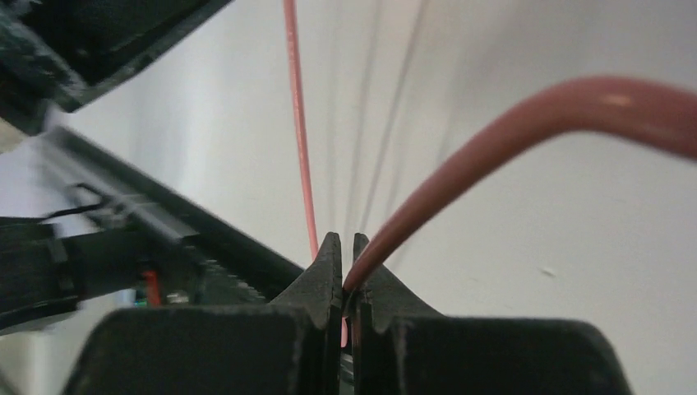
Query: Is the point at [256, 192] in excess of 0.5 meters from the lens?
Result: no
